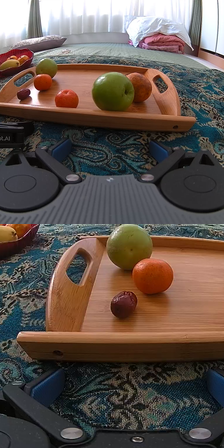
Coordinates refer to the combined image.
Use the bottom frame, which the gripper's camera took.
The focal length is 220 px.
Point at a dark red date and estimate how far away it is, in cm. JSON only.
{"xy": [124, 304], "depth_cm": 18.6}
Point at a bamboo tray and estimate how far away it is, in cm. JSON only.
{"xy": [68, 297], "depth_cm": 19.3}
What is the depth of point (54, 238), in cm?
40.0
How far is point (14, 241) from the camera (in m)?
0.346
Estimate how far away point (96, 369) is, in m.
0.155
